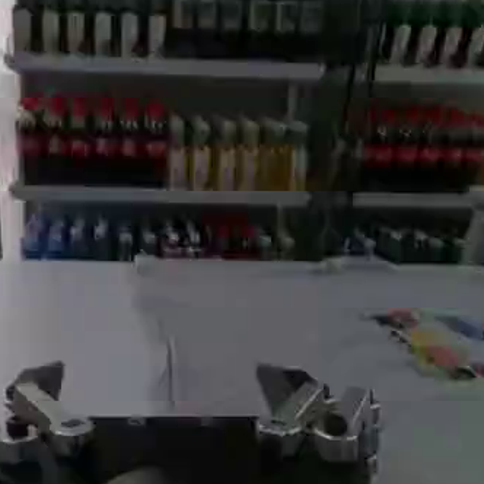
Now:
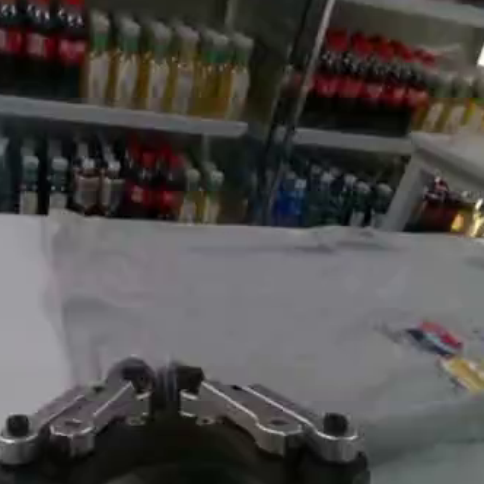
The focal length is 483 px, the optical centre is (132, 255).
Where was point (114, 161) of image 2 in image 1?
[195, 233]
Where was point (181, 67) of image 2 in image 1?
[247, 153]
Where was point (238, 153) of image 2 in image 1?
[307, 220]
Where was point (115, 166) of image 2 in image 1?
[196, 238]
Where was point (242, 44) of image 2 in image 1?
[299, 129]
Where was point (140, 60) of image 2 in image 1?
[212, 150]
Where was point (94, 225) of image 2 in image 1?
[165, 265]
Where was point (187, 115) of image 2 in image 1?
[255, 191]
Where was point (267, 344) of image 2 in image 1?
[275, 328]
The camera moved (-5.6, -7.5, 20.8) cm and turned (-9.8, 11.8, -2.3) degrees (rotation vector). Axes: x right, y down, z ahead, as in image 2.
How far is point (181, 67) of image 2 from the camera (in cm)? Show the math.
Same point in image 1: (247, 153)
Lens distortion: small
Without the rotation = (247, 153) rotated by (9.8, -11.8, 2.3) degrees = (154, 70)
Shift in x = 154 - 181 = -27 px
Pixels from centre = 154 - 132 = 22 px
Depth = (focal length * move right - pixels from centre * move ahead) / shift = (483 * (-5.6) - 22 * 20.8) / (-27) = (-2704.8 - 457.6) / (-27) = -3162.4 / (-27) = 117.1 cm
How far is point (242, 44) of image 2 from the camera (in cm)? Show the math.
Same point in image 1: (299, 129)
Lens distortion: small
Without the rotation = (299, 129) rotated by (9.8, -11.8, 2.3) degrees = (206, 50)
Shift in x = 206 - 242 = -36 px
Pixels from centre = 206 - 132 = 74 px
Depth = (focal length * move right - pixels from centre * move ahead) / shift = (483 * (-5.6) - 74 * 20.8) / (-36) = (-2704.8 - 1539.2) / (-36) = -4244 / (-36) = 117.9 cm
